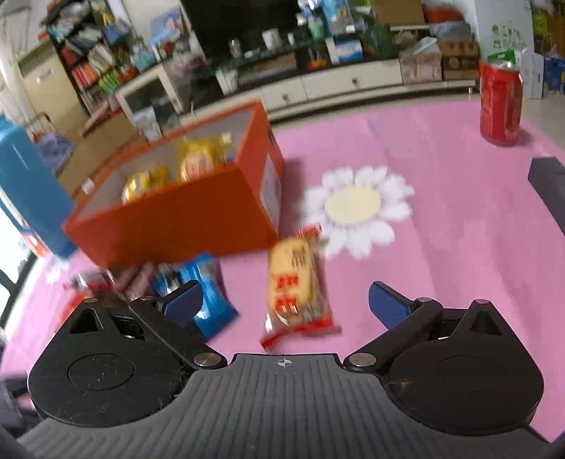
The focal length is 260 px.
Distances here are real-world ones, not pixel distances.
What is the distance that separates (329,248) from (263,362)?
19.8cm

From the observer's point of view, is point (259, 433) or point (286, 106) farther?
point (286, 106)

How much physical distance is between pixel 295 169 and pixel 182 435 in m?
0.352

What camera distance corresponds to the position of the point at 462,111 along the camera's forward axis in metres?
0.364

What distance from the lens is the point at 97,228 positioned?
0.840 feet

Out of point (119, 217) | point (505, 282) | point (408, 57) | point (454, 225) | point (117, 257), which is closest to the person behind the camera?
point (505, 282)

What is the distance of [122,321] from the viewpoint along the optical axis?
7.2cm

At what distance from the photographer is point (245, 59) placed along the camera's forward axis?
1.345 m

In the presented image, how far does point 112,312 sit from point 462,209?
288 millimetres

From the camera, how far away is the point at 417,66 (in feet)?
3.858

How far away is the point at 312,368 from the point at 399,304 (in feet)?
0.181

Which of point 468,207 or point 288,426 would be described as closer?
point 288,426

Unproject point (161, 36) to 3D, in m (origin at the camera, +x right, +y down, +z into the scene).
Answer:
(-0.989, -1.442, 1.496)

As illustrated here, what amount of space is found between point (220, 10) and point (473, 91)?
1739 mm

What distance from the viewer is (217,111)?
147.5 cm

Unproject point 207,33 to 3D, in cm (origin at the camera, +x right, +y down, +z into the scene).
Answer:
(-55.2, -128.1, 139.4)

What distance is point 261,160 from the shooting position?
0.268m

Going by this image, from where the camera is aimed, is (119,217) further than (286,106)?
No

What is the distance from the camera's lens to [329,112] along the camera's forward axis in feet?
4.844

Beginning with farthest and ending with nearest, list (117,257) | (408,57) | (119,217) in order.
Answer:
(408,57) → (117,257) → (119,217)

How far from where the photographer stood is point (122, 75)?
4.596ft

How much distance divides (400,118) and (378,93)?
1158mm

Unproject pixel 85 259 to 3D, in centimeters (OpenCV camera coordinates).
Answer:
(-38.7, 7.3, 38.9)
